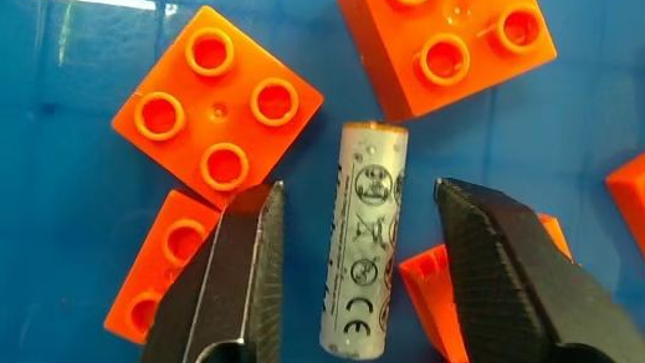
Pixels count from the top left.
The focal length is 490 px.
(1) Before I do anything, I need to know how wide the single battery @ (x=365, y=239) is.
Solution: About 1.3 cm, judging by the image.
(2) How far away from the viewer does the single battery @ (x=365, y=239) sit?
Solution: It's roughly 10.2 cm from the lens.
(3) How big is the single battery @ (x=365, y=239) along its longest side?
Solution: About 4.9 cm, I think.
